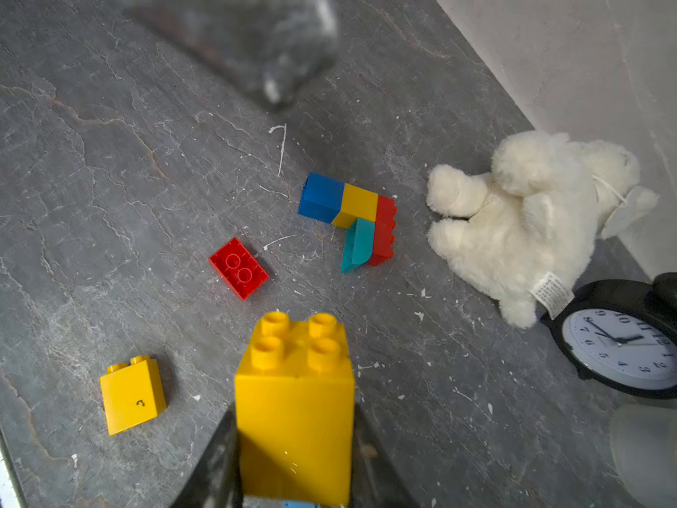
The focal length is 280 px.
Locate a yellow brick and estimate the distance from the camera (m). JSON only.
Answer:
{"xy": [294, 405], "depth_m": 0.069}

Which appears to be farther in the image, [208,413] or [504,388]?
[504,388]

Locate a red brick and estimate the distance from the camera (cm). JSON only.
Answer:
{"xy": [239, 268], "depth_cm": 25.0}

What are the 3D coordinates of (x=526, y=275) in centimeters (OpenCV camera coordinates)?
(16.0, 1.7, 27.3)

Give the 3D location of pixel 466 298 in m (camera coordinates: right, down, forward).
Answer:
(0.142, 0.047, 0.346)

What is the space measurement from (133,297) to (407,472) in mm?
288

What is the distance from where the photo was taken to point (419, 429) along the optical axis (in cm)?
28.5

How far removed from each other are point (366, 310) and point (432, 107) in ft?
0.964

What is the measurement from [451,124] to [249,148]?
28.7cm

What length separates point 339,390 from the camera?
0.231 feet

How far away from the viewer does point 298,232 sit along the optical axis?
29.8 centimetres

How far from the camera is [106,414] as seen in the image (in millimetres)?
176

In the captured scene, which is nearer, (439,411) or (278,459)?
(278,459)

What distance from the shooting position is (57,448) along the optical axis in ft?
0.601

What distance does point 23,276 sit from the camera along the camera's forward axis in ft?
0.663

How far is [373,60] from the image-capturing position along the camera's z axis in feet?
1.348

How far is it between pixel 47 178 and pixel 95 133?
0.196 feet

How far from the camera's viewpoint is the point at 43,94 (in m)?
0.246

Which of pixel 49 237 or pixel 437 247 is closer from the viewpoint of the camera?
pixel 49 237
